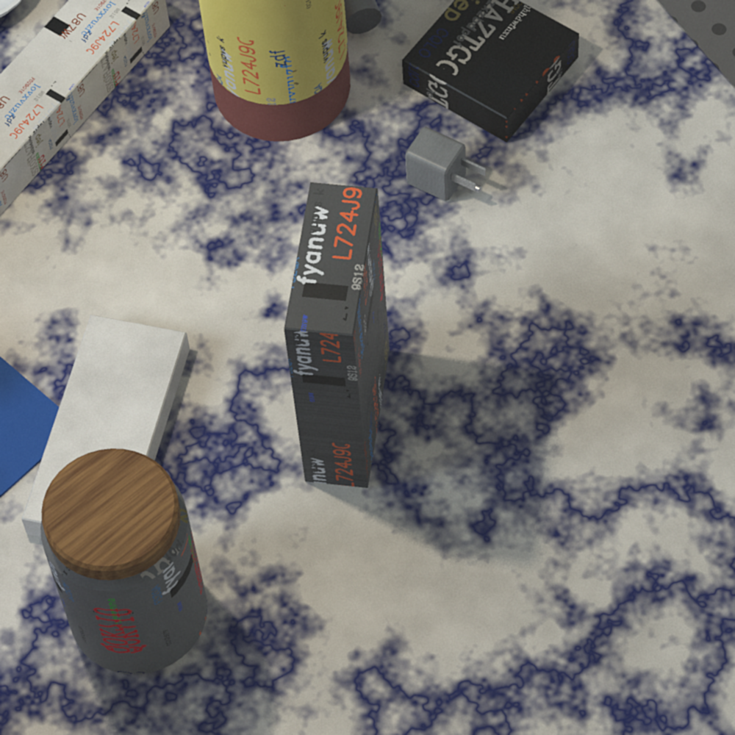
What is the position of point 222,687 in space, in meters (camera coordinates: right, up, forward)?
(-0.082, -0.180, 1.508)

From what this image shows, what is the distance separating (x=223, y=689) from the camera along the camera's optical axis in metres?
1.508

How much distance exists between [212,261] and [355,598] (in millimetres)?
247

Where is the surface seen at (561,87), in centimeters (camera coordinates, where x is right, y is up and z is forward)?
(12.4, 17.9, 170.5)

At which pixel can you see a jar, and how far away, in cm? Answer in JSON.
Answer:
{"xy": [123, 561], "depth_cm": 139.9}

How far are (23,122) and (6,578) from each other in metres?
0.297

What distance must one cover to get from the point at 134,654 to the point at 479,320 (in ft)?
0.999

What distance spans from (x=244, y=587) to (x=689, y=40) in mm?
472

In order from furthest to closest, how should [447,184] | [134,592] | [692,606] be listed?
[447,184]
[692,606]
[134,592]

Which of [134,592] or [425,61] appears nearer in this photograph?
[134,592]

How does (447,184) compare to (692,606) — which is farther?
(447,184)

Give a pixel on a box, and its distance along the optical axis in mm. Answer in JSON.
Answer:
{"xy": [491, 62], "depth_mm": 1684}

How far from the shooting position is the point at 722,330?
161.0 centimetres

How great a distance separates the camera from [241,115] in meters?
1.681

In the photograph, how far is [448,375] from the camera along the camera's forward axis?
1603 mm

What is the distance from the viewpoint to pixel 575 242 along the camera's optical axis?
1646mm

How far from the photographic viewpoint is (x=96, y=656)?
1501mm

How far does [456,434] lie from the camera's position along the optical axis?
1583 mm

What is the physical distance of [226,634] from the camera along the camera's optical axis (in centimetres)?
152.5
